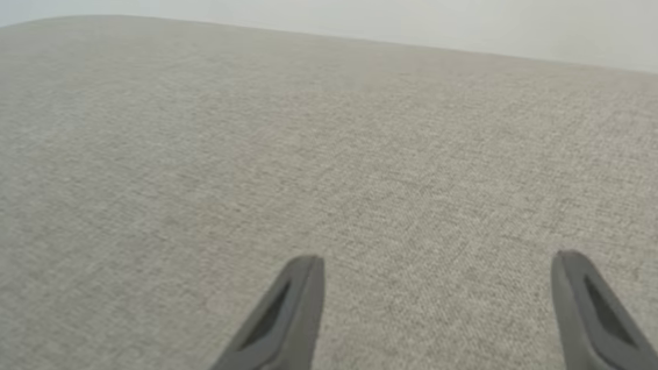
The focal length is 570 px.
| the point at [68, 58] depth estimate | 342 millimeters |
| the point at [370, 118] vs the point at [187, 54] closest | the point at [370, 118] |
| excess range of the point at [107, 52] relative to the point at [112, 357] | 205 millimeters |
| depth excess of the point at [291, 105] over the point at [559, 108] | 33 millimeters |
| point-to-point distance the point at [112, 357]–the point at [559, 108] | 177 millimeters |
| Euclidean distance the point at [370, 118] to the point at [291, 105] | 39 millimeters |
